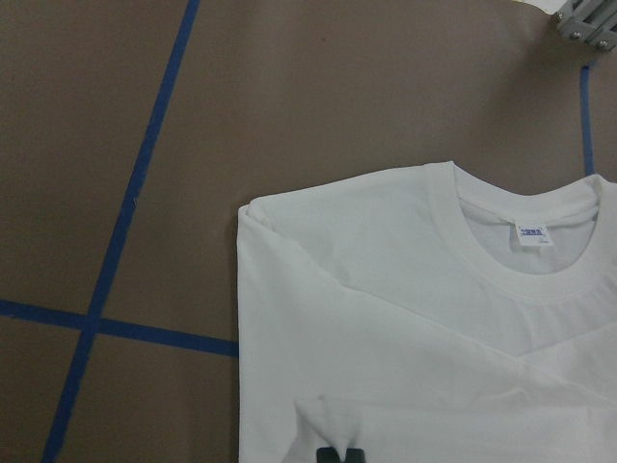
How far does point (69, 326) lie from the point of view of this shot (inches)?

About 11.6 inches from the camera.

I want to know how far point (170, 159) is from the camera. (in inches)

Around 13.7 inches.

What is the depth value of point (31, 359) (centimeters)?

I'd estimate 28.5 centimeters.

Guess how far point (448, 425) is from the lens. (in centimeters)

Around 31.5 centimeters.

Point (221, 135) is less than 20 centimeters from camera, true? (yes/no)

no

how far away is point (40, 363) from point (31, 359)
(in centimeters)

Just about 0.6 centimeters.

